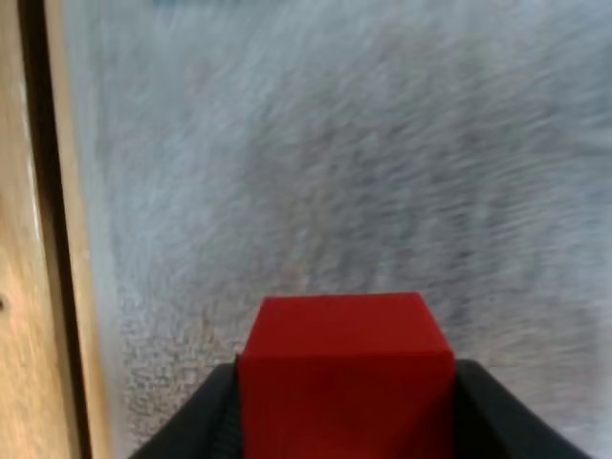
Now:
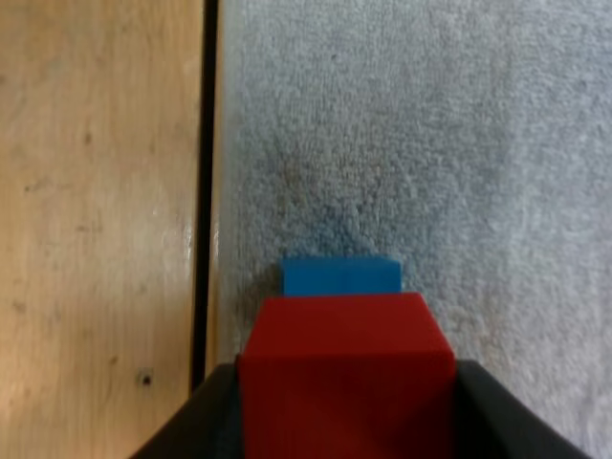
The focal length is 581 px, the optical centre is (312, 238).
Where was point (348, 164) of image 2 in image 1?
out of view
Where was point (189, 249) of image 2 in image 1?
out of view
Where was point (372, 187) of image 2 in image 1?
out of view
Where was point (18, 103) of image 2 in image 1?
out of view
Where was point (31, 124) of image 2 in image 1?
out of view
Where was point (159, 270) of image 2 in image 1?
out of view
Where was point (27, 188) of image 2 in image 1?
out of view
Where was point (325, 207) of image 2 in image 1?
out of view
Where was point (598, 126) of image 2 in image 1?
out of view
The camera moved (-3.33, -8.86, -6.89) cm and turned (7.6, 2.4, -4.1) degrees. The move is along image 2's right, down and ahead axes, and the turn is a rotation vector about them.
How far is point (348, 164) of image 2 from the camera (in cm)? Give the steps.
In image 1: out of view, so can't triangulate
Estimated depth ~ 23.0 cm
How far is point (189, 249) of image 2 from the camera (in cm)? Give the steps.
In image 1: out of view, so can't triangulate
Estimated depth ~ 22.4 cm
